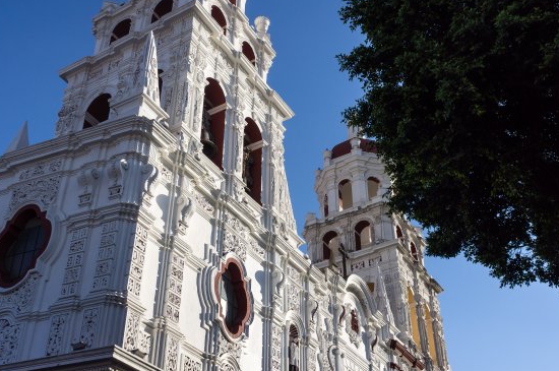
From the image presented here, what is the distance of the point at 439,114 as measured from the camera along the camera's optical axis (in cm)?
1099

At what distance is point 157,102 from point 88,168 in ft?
8.10

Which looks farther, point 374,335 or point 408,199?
point 374,335

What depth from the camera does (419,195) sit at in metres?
12.9

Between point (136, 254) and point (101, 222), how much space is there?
3.63 feet

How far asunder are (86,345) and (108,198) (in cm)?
333

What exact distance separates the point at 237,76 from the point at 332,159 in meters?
14.8

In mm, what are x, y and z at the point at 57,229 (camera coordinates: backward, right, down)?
(-13527, -4586, 907)

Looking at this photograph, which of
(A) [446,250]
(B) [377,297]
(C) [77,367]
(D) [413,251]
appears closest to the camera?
(C) [77,367]

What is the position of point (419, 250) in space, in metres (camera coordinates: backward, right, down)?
(-32.38, 6.92, 3.23)

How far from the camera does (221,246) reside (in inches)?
621

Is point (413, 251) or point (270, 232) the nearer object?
point (270, 232)

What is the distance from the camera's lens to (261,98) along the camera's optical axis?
21659mm

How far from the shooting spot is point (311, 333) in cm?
1834

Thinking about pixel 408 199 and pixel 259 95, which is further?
pixel 259 95

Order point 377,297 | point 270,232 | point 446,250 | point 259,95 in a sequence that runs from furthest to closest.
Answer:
1. point 377,297
2. point 259,95
3. point 270,232
4. point 446,250

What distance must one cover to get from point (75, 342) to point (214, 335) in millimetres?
3589

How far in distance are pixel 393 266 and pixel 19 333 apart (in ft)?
62.6

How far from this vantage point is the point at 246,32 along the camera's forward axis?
2272 cm

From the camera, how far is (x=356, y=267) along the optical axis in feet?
97.1

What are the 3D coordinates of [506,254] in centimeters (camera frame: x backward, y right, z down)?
(-1307, 454, 139)

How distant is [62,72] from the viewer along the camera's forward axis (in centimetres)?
2036

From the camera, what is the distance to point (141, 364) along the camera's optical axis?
11.3 m
